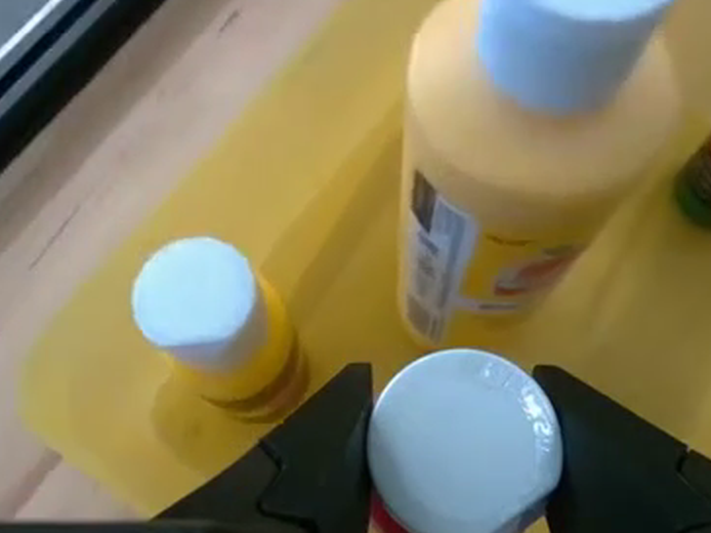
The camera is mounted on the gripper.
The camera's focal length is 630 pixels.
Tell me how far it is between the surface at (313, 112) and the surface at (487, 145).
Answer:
Approximately 18 centimeters.
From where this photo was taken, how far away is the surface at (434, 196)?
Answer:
Approximately 12 centimeters.
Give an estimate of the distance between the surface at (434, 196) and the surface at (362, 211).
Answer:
Approximately 13 centimeters.
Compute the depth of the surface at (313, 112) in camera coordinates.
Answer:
Approximately 27 centimeters.
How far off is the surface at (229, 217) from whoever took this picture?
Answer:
Approximately 26 centimeters.
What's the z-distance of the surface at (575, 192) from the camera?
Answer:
Approximately 11 centimeters.
